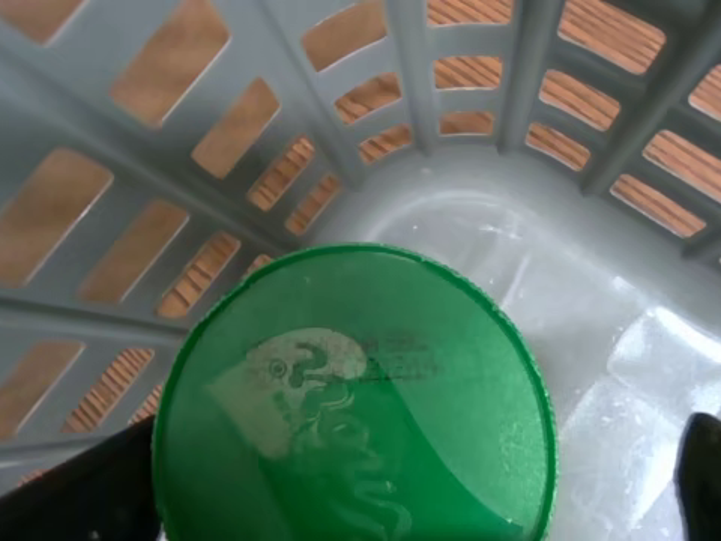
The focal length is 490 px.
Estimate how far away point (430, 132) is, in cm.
14.8
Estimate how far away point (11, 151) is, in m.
0.070
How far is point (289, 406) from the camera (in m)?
0.078
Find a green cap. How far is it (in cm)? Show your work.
Location: (353, 423)
Endpoints: (164, 392), (546, 392)
Size in the image = 546 - 164 = 382 px
Physical size ~ 6.2 cm
Distance = focal length * physical size / size in the image = 490 * 6.2 / 382 = 8.0 cm
